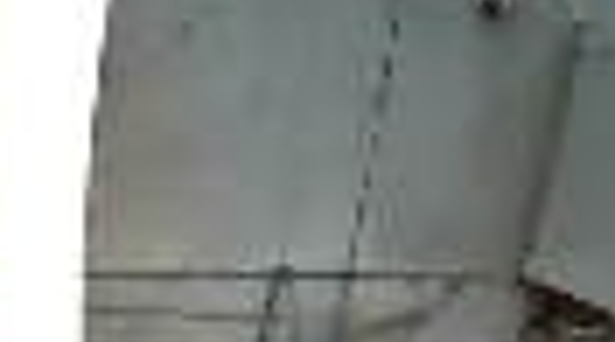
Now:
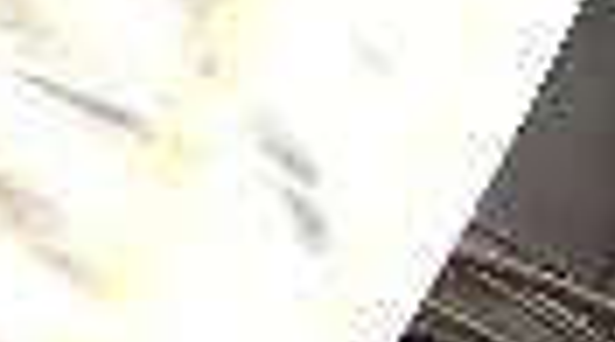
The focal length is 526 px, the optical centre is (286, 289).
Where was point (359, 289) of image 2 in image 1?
out of view
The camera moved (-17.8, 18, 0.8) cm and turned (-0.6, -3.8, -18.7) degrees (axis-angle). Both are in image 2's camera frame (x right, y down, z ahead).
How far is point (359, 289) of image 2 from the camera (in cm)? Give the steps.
Match in image 1: out of view, so can't triangulate
Estimated depth ≈ 15.8 cm
